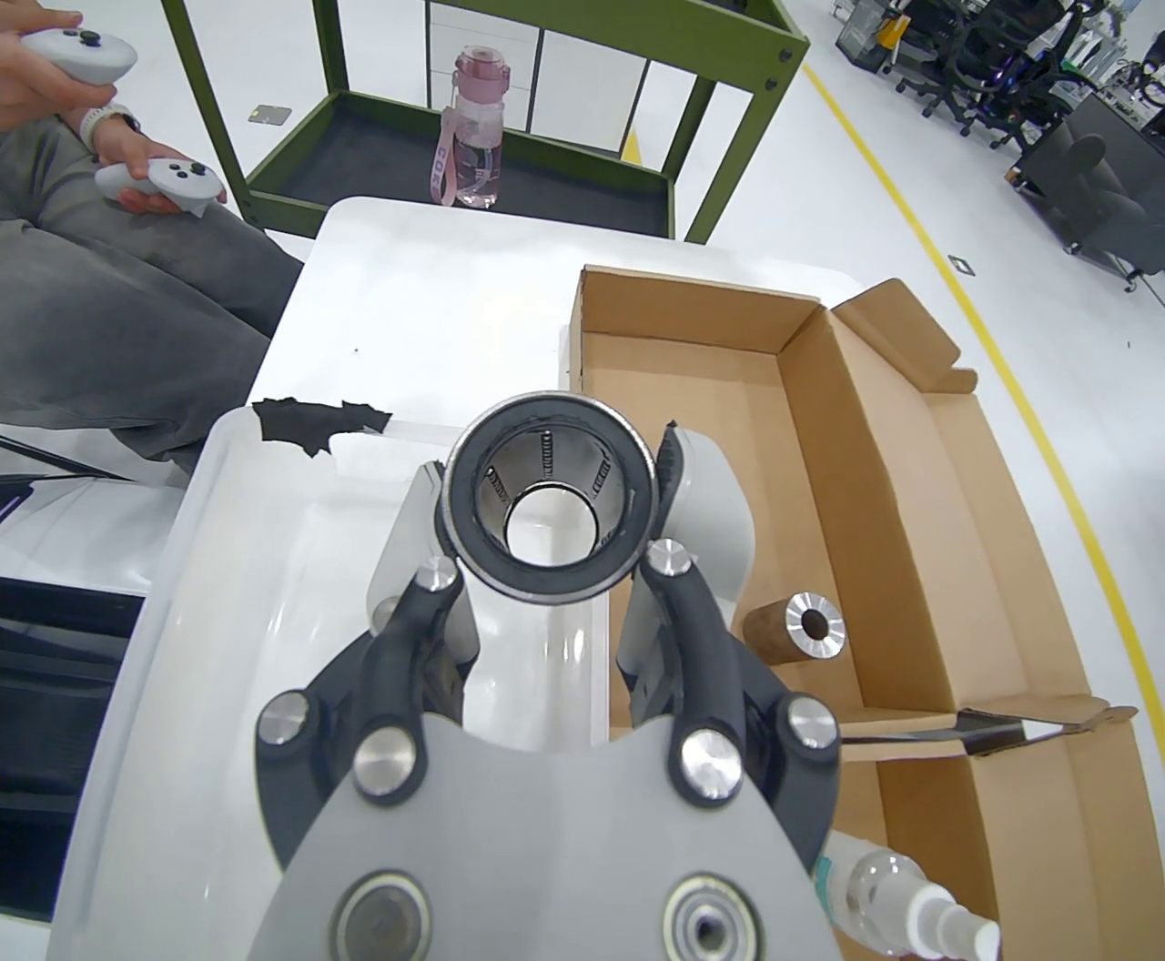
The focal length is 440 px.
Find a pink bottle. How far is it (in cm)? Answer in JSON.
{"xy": [473, 126], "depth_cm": 65.6}
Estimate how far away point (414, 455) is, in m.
0.241
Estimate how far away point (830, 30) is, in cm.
335.6
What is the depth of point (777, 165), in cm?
188.7
